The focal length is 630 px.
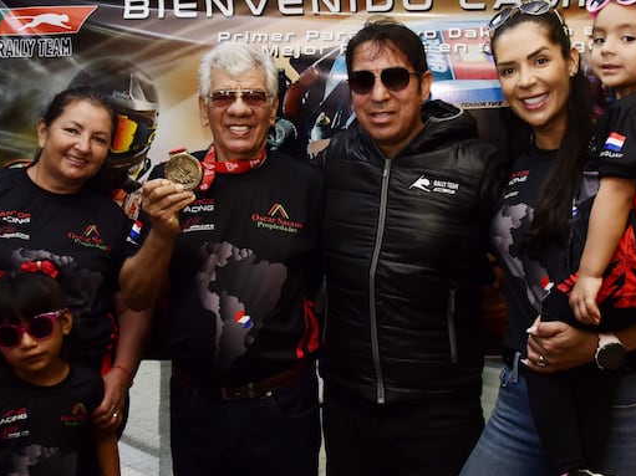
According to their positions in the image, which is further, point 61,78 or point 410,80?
point 61,78

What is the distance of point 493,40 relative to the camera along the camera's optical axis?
185 cm

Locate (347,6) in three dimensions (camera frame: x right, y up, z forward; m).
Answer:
(0.13, 1.01, 2.73)

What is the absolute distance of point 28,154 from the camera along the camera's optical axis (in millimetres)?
2862

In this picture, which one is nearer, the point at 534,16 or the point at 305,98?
the point at 534,16

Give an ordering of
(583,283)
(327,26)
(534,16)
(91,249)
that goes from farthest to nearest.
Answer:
1. (327,26)
2. (91,249)
3. (534,16)
4. (583,283)

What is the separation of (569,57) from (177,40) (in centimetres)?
172

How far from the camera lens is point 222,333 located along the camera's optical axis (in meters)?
1.95

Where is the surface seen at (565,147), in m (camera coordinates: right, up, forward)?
(0.65, 0.24, 1.62)

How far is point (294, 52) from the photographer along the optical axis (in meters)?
2.75

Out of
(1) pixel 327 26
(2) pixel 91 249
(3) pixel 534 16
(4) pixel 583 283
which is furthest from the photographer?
(1) pixel 327 26

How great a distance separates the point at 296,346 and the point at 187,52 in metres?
1.49

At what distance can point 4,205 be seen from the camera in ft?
6.93

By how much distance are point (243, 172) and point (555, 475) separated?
1.28 metres

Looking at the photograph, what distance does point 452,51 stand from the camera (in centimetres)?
267

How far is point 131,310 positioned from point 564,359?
139 centimetres

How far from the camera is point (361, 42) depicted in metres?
2.00

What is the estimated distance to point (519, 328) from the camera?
5.50ft

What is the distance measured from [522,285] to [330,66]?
146 centimetres

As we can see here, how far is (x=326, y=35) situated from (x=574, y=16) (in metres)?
1.06

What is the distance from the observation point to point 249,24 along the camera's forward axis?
109 inches

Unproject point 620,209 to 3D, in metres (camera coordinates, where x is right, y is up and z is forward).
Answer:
(0.71, 0.07, 1.44)

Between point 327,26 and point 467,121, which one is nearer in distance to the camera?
point 467,121
